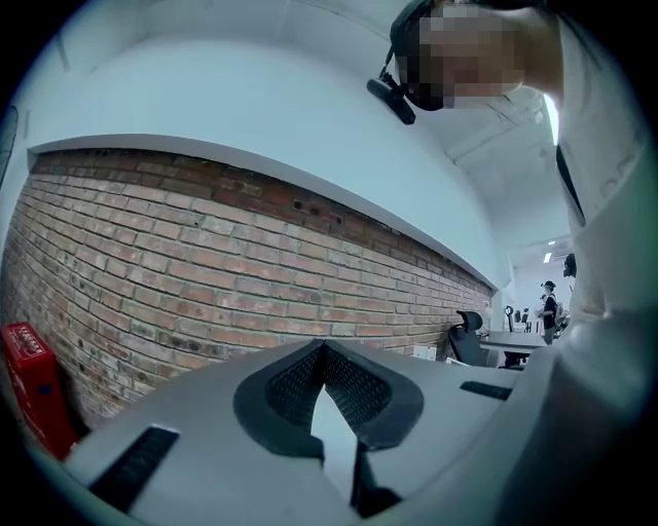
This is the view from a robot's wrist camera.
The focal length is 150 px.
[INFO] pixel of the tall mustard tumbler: Not in this picture
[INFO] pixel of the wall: (206, 268)
